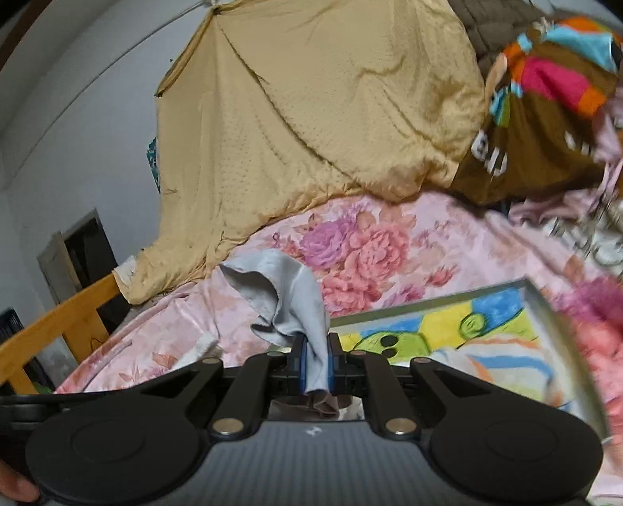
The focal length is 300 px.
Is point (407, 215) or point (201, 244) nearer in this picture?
point (407, 215)

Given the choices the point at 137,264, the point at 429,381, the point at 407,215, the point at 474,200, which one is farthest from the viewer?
the point at 137,264

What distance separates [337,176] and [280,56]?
0.582 m

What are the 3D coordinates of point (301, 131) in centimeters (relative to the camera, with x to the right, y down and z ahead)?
(-3.1, -35.8, 81.3)

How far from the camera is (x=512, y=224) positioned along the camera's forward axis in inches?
16.22

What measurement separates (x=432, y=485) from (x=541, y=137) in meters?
0.508

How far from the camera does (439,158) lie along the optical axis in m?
0.554

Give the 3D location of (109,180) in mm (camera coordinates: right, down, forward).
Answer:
(-1046, -392, 1233)

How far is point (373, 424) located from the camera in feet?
0.180

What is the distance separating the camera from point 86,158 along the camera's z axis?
1.210m

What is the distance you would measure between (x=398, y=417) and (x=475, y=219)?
20.91 inches

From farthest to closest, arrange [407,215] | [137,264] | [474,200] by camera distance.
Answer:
[137,264] → [407,215] → [474,200]

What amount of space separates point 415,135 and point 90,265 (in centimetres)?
179.3

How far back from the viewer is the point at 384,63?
0.777 m

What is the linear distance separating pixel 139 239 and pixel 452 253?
1.389m

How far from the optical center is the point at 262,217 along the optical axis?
28.52 inches

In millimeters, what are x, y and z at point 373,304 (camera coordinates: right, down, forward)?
(102, 85, 477)

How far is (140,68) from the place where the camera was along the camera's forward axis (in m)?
1.048

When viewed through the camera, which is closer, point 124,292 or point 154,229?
point 124,292

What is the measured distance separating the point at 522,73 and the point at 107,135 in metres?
1.667

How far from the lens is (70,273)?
3.635 feet

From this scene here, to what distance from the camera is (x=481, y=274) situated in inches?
15.08

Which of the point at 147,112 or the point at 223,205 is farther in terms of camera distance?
the point at 147,112
